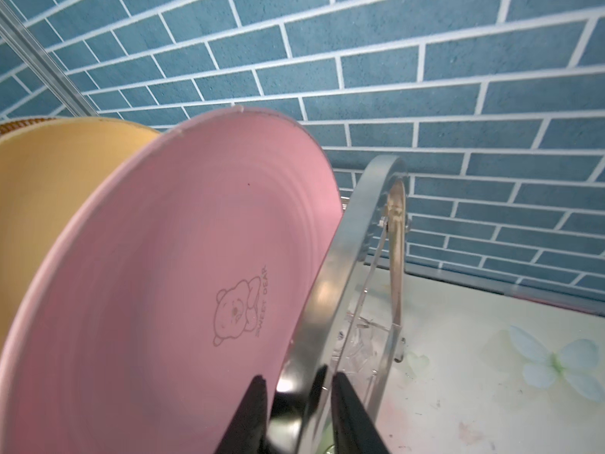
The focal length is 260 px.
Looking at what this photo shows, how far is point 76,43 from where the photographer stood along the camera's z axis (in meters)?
0.476

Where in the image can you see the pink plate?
(160, 277)

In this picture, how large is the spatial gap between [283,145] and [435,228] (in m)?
0.400

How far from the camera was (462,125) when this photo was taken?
0.319 metres

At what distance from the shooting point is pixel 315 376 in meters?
0.076

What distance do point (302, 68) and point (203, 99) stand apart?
0.203 metres

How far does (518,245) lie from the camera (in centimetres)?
41.4

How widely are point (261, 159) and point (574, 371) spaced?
53.0cm

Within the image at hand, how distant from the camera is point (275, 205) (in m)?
0.160

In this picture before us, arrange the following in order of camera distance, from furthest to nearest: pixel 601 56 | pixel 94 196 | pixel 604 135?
pixel 604 135
pixel 601 56
pixel 94 196

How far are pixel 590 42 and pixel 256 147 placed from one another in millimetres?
308

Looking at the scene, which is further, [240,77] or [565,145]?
[240,77]

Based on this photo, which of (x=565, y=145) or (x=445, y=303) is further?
(x=445, y=303)

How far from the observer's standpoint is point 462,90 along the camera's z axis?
0.295 m

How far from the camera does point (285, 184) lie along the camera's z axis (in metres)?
0.158

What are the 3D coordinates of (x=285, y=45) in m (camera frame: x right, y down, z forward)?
(-0.022, -0.212, 0.333)

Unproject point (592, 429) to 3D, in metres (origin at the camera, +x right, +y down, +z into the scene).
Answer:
(0.380, 0.247, 0.335)

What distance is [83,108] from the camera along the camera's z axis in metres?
0.597
